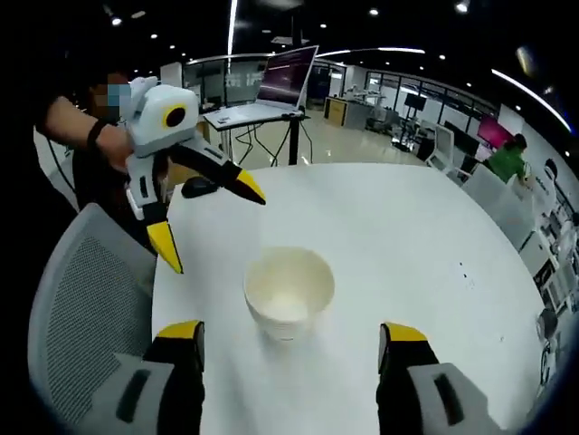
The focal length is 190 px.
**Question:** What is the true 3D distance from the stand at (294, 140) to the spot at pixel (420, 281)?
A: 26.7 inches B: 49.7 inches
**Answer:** A: 26.7 inches

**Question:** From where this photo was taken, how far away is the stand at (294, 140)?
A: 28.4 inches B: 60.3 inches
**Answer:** A: 28.4 inches

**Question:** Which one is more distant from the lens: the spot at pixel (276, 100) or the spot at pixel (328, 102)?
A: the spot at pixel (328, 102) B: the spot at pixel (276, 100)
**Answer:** A: the spot at pixel (328, 102)

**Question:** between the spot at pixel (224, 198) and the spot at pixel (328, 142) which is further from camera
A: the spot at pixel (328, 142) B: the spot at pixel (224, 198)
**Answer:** A: the spot at pixel (328, 142)

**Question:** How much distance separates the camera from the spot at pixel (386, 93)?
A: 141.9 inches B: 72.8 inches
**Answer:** A: 141.9 inches

